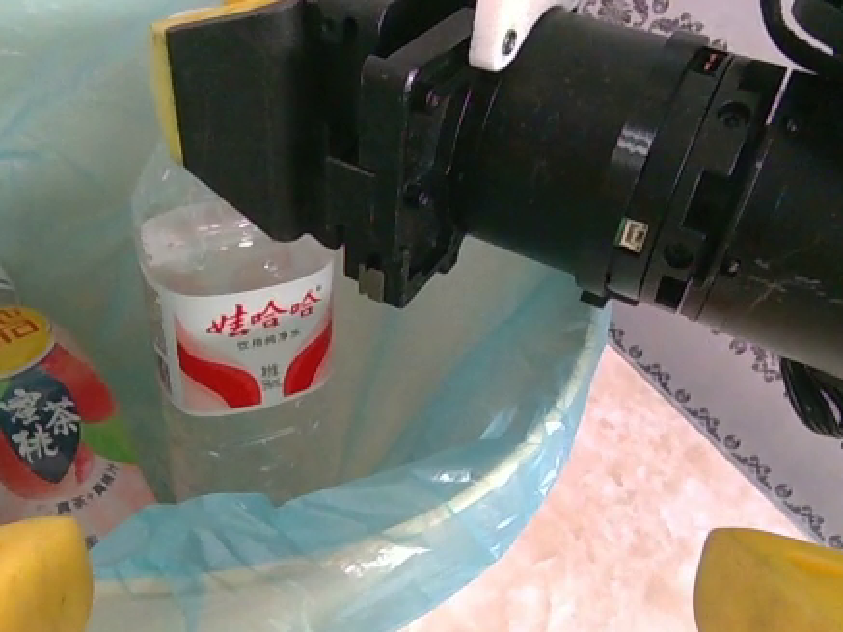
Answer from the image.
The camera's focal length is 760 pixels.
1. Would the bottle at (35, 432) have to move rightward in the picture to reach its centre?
yes
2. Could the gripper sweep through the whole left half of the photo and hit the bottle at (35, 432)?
yes
